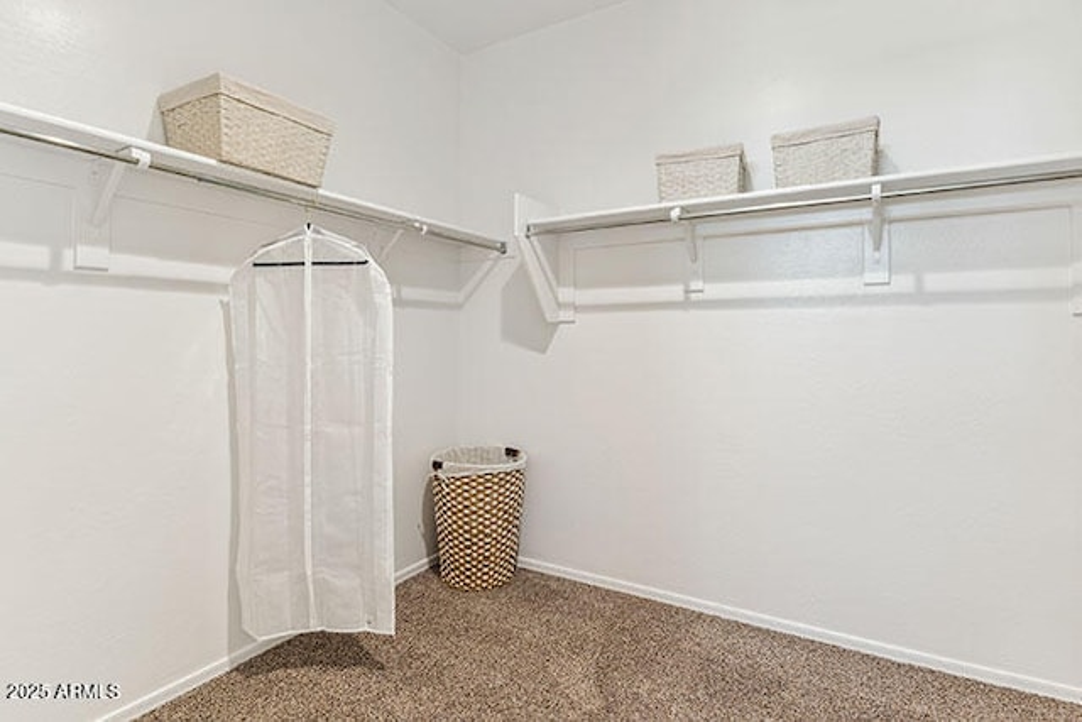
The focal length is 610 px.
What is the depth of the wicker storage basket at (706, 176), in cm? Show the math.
Edges: (656, 179), (745, 168)
Physical span: about 30.6 cm
Apparent span = sqrt((745 - 656)^2 + (179 - 168)^2) = 90 px
Distance from the camera = focal length * physical span / apparent span = 610 * 30.6 / 90 = 207.4 cm
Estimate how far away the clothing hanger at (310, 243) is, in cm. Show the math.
Edges: (244, 262), (374, 261)
Physical span: about 38.9 cm
Apparent span = sqrt((374 - 244)^2 + (262 - 261)^2) = 130 px
Distance from the camera = focal length * physical span / apparent span = 610 * 38.9 / 130 = 182.5 cm
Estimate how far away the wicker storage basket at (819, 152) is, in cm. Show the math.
Edges: (772, 160), (878, 145)
Physical span: about 32.9 cm
Apparent span = sqrt((878 - 772)^2 + (160 - 145)^2) = 107 px
Distance from the camera = focal length * physical span / apparent span = 610 * 32.9 / 107 = 187.6 cm
